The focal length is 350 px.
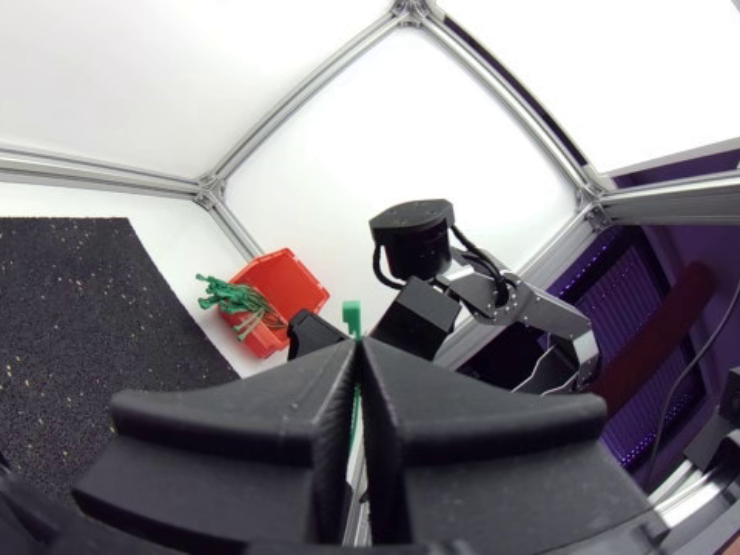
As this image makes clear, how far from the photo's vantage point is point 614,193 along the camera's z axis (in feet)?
2.156

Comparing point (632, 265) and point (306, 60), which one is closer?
point (306, 60)

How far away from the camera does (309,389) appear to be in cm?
6.2

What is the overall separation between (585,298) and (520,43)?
2352mm

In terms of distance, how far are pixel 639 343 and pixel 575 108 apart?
2.280m

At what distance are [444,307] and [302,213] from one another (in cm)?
68.6

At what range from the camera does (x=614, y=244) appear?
2.412 metres

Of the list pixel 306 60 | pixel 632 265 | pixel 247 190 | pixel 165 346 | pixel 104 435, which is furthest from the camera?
pixel 632 265

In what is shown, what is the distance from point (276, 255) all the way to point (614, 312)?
2.796 metres

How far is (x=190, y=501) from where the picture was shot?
0.032 metres

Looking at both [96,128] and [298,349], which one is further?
[96,128]

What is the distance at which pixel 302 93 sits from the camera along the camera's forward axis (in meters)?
0.778

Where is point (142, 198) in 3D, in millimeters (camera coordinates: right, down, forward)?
(-462, -154, 590)

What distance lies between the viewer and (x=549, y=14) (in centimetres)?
43.2

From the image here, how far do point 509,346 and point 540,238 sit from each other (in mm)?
1648

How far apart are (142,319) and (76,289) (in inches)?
4.08

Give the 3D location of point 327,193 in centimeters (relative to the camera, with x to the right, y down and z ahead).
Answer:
(-10.4, -20.7, 84.1)

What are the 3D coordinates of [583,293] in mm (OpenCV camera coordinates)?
(1657, 153, 2358)

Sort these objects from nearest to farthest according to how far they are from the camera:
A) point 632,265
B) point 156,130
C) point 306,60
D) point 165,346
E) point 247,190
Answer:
point 165,346 < point 156,130 < point 306,60 < point 247,190 < point 632,265

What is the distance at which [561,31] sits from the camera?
444 mm

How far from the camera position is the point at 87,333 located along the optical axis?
0.959 ft

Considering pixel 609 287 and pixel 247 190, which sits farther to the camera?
pixel 609 287

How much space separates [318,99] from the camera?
80.6 centimetres
